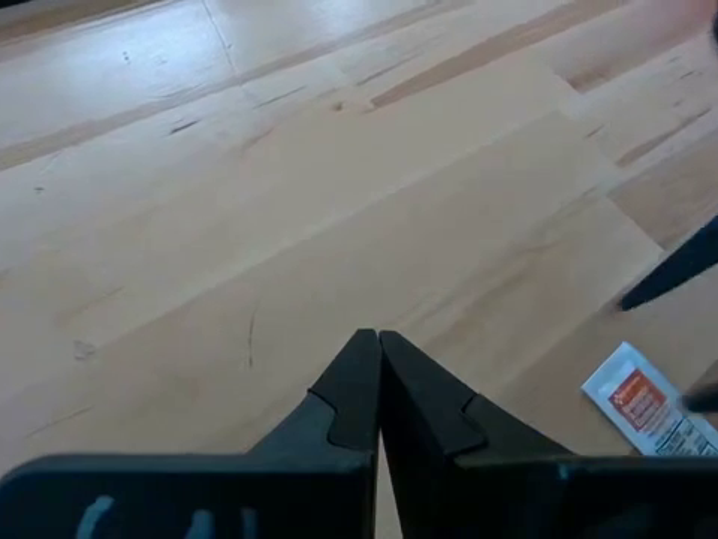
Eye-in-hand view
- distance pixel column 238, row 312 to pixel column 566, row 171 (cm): 17
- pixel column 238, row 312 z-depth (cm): 18
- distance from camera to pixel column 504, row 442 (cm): 6
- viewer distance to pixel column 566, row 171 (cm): 24
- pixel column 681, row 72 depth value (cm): 30
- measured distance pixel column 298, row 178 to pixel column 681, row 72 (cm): 25
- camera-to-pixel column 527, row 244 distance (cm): 22
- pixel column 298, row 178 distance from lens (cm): 21
